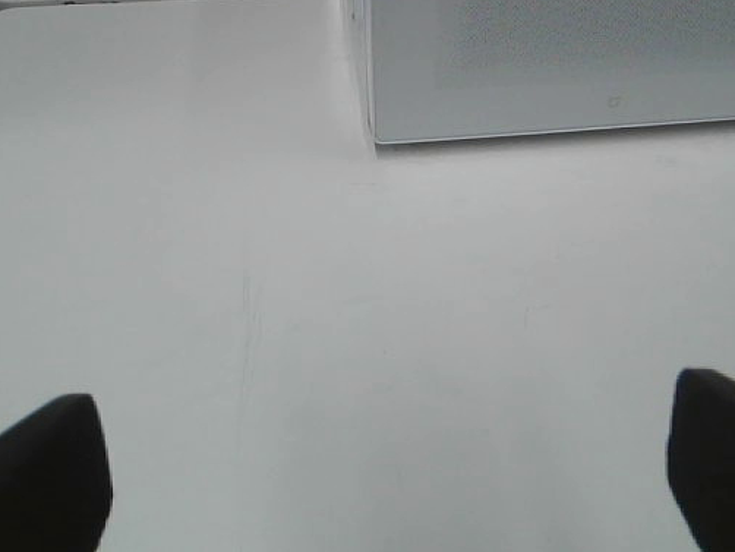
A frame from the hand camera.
| the surface at [650, 21] z-depth (cm) | 47.2 |
| the surface at [267, 167] z-depth (cm) | 55.4 |
| the surface at [589, 283] z-depth (cm) | 46.4 |
| the surface at [642, 527] z-depth (cm) | 36.6 |
| the surface at [119, 309] z-depth (cm) | 47.3 |
| the surface at [144, 284] z-depth (cm) | 48.4 |
